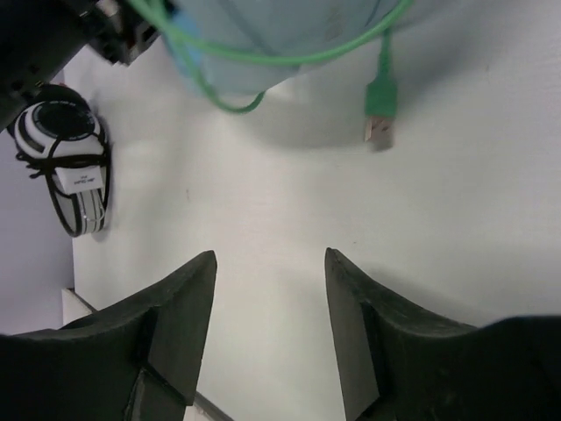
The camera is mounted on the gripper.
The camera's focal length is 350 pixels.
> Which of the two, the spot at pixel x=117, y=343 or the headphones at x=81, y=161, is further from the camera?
Probably the headphones at x=81, y=161.
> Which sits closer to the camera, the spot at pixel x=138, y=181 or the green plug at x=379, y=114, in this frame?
Looks like the green plug at x=379, y=114.
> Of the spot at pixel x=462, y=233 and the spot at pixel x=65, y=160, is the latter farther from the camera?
yes
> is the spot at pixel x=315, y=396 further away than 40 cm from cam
no
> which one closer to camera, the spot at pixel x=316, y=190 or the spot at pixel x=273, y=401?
Should be the spot at pixel x=316, y=190.
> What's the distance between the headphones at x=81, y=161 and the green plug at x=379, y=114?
It comes to 38.6 cm.
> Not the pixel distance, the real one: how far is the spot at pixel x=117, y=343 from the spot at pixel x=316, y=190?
My estimate is 15.4 cm.
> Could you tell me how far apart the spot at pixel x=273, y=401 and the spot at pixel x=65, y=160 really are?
35.6 cm
